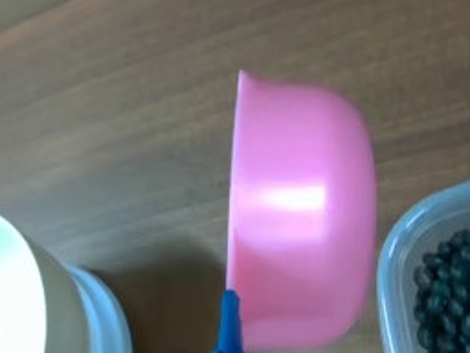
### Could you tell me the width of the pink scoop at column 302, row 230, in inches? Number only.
1.3

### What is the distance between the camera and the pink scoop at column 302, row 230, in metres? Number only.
0.127

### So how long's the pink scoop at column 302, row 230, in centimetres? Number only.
6.1

